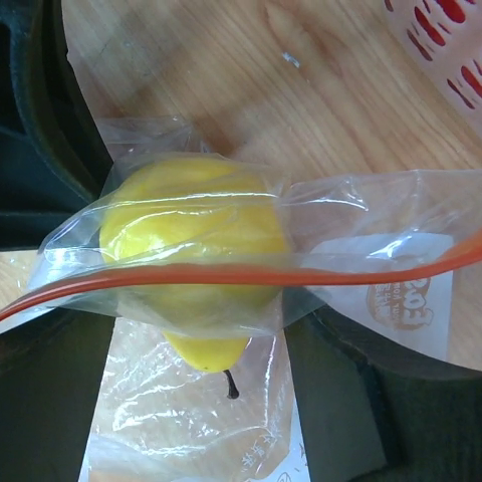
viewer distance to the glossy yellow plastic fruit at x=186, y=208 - 12.1 centimeters.
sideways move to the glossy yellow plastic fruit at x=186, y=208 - Left 0.3 centimeters.
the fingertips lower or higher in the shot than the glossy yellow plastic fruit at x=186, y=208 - Lower.
